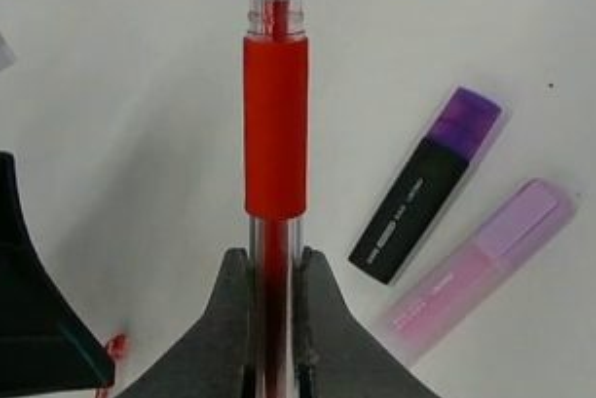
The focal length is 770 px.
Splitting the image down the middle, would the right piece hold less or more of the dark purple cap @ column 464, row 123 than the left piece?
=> more
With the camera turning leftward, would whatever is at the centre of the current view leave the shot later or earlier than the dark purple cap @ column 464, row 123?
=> later
